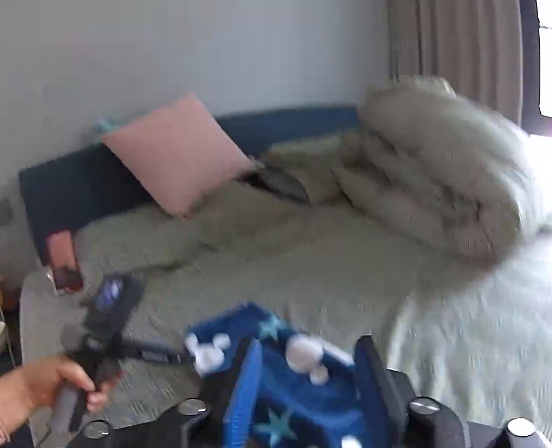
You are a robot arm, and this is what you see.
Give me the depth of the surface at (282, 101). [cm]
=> Around 158.9 centimeters.
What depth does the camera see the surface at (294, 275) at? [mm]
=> About 709 millimeters.
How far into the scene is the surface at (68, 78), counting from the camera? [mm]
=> Maybe 959 millimeters.
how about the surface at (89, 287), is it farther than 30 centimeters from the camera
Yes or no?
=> Yes.
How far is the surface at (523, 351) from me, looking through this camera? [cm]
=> The surface at (523, 351) sits about 39.5 centimeters away.
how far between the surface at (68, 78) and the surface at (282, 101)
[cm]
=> Roughly 103.3 centimeters in a straight line.
